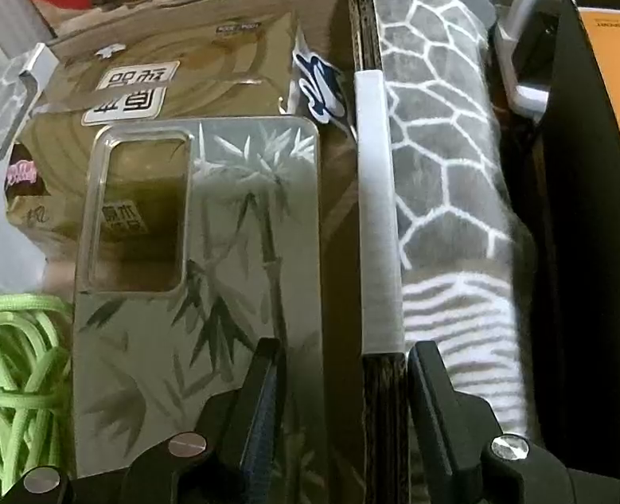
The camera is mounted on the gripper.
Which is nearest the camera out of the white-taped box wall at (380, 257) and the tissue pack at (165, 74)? Looks like the white-taped box wall.
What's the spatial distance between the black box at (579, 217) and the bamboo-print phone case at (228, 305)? About 14.8 centimeters apart.
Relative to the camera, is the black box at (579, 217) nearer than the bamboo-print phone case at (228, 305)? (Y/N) N
